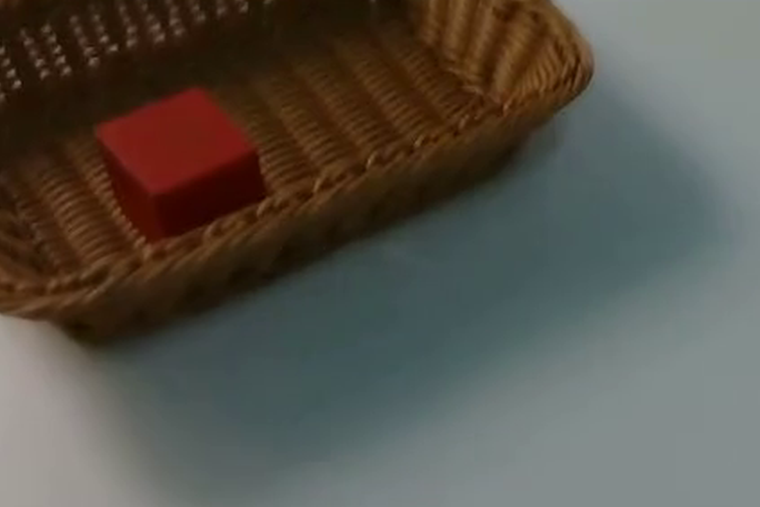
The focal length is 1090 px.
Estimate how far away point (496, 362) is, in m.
0.49
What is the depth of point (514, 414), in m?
0.47
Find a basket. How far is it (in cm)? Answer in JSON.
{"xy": [520, 36], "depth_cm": 52.9}
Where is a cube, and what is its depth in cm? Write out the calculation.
Pixel: (178, 160)
Edges: (115, 190), (244, 135)
Apparent span = √((244 − 115)² + (190 − 135)²) = 140 px
Physical span ≈ 6.4 cm
Distance from the camera = focal length × physical span / apparent span = 1090 × 6.4 / 140 = 49.8 cm
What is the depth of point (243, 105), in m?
0.55
